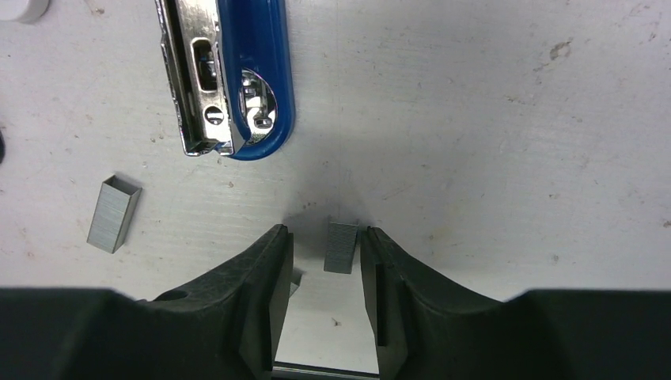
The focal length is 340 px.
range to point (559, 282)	0.16 metres.
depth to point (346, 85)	0.12 metres.
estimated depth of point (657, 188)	0.13 metres.
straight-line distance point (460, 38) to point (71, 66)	0.14 metres.
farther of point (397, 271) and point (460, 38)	Point (460, 38).
